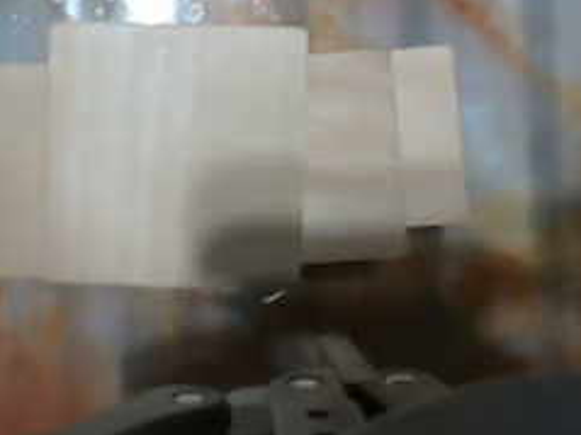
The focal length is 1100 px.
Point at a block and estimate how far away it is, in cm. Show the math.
Location: (176, 98)
Opposite edges: (172, 286), (178, 29)
Span in pixels = √((178 − 172)² + (286 − 29)²) = 257 px
Actual span ≈ 5.9 cm
Depth = focal length × actual span / span in pixels = 1100 × 5.9 / 257 = 25.3 cm
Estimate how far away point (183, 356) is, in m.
0.420
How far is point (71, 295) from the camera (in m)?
0.422
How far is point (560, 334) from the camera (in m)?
0.413
